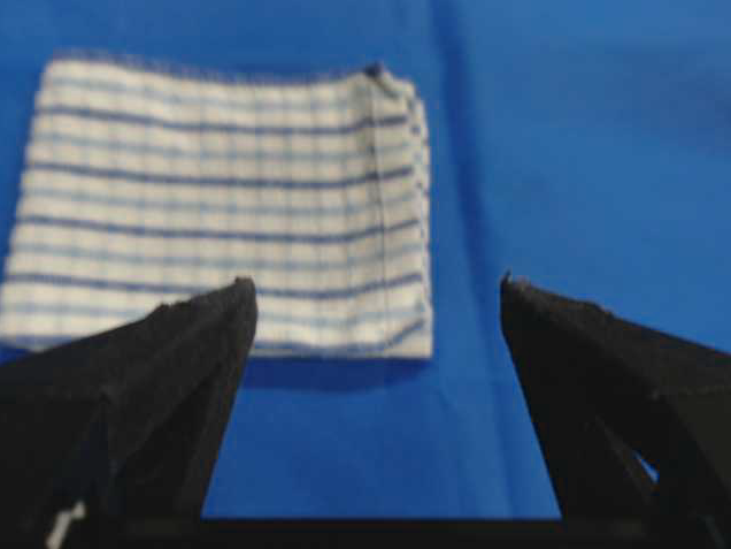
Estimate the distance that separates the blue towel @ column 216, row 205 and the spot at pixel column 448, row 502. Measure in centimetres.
16.4 centimetres

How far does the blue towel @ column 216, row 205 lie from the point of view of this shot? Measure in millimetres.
333 millimetres

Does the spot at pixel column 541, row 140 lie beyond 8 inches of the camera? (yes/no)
yes

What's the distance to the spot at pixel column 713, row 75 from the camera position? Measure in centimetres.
37.8 centimetres

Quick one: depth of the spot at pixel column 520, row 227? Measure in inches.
13.3 inches

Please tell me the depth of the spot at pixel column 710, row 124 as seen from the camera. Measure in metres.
0.366 metres

